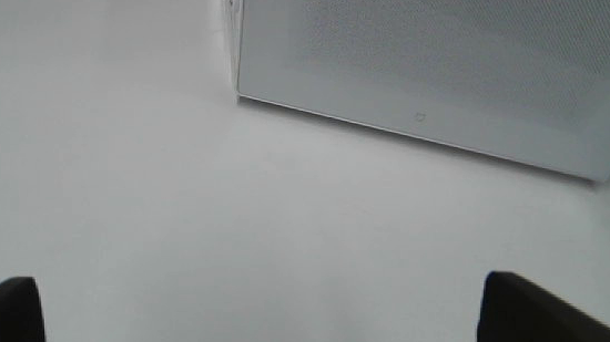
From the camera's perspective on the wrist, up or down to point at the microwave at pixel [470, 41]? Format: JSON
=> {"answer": "up"}
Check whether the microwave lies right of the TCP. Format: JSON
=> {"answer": true}
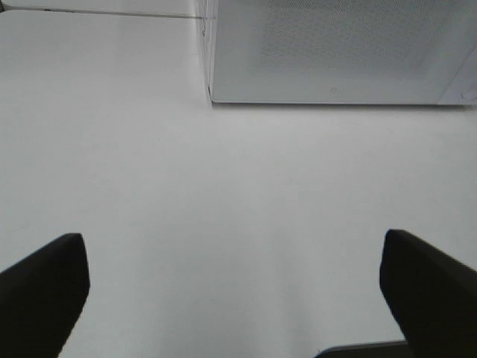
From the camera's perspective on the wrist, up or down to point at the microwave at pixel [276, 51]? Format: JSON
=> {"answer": "up"}
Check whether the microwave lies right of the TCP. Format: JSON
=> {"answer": true}
